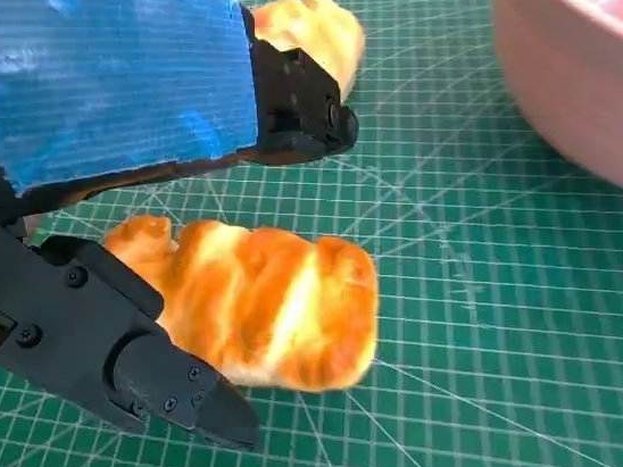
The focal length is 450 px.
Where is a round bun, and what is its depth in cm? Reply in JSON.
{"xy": [310, 34], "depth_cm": 21.7}
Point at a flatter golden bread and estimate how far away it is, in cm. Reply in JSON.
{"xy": [259, 301], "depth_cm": 14.7}
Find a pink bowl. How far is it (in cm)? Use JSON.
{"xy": [566, 57], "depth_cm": 14.5}
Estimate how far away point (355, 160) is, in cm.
23.0
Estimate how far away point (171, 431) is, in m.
0.170
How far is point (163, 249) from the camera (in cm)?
17.0
